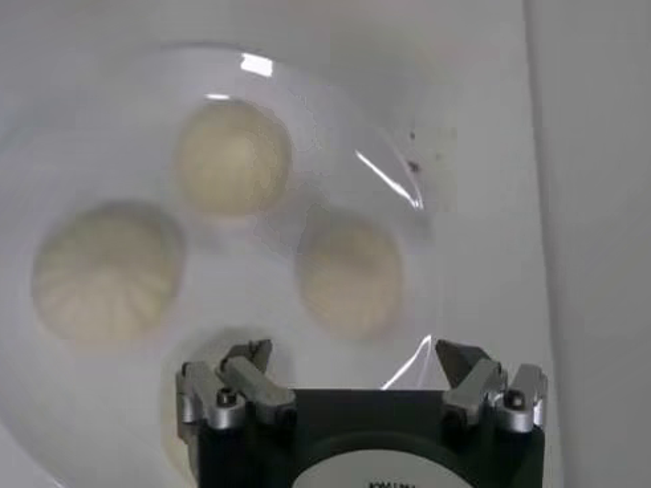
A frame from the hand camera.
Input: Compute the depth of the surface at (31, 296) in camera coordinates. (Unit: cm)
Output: 26.2 centimetres
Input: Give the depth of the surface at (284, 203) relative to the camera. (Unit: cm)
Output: 32.5 centimetres
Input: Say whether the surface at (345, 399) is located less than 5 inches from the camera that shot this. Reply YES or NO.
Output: NO
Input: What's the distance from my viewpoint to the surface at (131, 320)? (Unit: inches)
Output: 11.1 inches
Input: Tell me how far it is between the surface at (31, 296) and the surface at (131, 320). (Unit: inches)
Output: 2.3 inches
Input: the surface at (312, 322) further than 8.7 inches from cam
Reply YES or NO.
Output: YES
